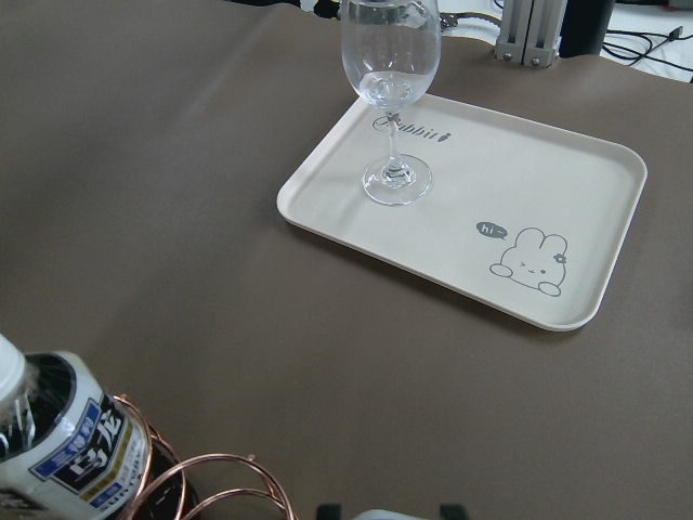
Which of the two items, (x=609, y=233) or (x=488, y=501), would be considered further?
(x=609, y=233)

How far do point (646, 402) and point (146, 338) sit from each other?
1.305 ft

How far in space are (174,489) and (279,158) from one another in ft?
1.156

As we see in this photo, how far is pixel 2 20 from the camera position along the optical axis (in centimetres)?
82.8

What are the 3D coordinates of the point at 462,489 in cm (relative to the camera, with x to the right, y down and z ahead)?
(7.8, 15.6, 33.8)

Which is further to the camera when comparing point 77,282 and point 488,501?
point 77,282

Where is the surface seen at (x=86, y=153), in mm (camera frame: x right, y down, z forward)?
(-311, -125, 594)

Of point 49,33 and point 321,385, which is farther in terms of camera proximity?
point 49,33

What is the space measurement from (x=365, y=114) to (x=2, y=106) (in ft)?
1.639

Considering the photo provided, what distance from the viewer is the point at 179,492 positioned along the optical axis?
1.002 feet

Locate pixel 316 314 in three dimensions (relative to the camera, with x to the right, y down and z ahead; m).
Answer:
(-0.027, 0.048, 0.430)

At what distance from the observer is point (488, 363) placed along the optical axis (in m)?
0.387

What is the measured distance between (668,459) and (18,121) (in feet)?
2.566

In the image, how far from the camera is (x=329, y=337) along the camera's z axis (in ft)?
1.364

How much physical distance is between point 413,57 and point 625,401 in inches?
11.53

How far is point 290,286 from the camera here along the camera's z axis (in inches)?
17.72

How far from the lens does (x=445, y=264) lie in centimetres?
44.1

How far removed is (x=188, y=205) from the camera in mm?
524

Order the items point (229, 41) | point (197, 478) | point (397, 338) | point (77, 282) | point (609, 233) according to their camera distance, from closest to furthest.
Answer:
point (197, 478) → point (397, 338) → point (609, 233) → point (77, 282) → point (229, 41)

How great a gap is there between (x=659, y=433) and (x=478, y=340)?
0.446ft

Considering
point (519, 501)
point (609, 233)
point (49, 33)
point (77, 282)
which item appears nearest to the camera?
point (519, 501)

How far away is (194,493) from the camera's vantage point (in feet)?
1.133

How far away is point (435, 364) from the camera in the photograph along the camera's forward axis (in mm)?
391
